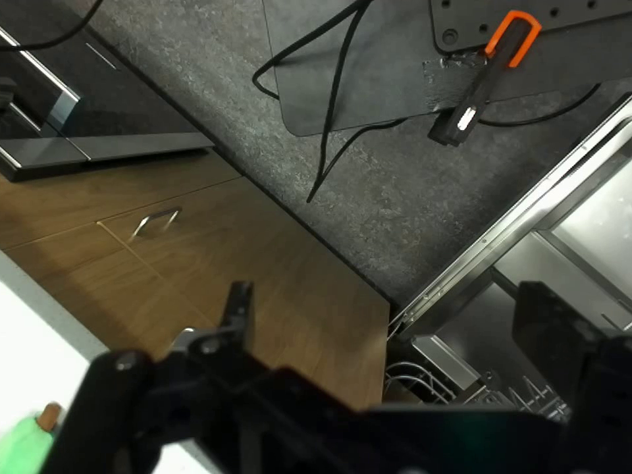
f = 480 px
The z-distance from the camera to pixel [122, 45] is 50.0 inches.
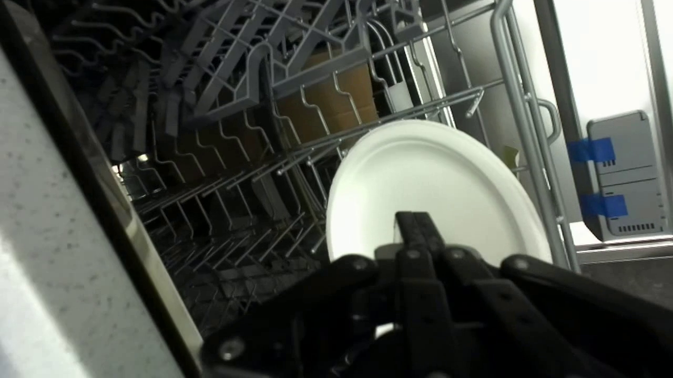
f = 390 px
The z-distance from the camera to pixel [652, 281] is 33.7 inches.
